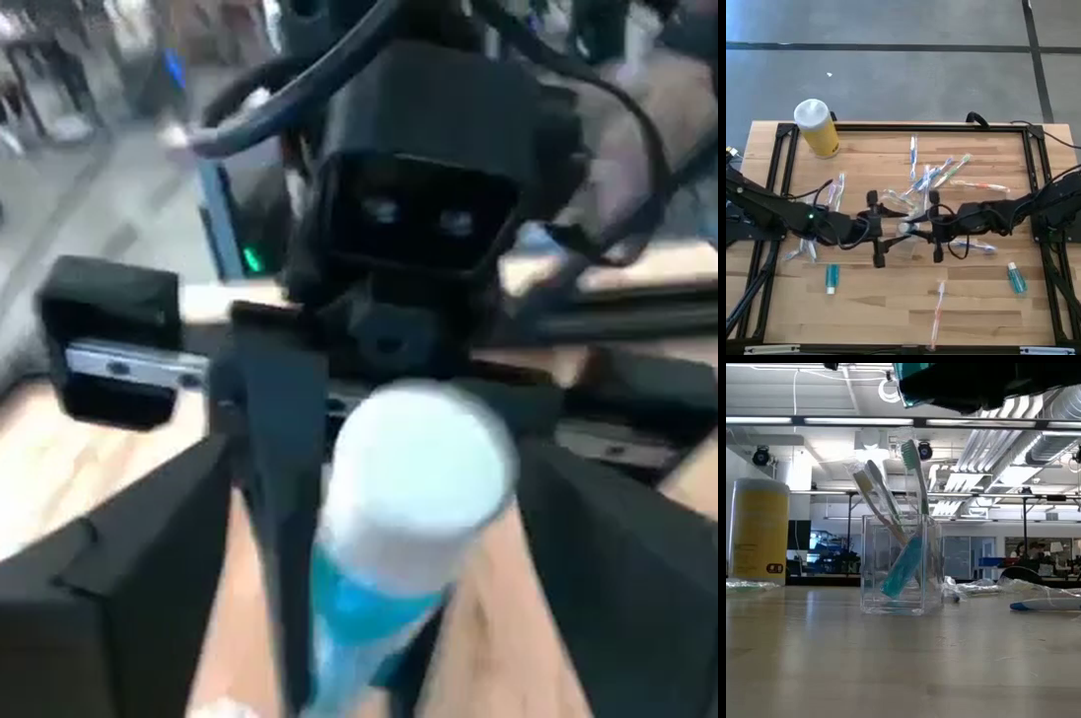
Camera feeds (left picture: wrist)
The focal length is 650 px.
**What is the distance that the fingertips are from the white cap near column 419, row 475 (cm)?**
around 2.7 cm

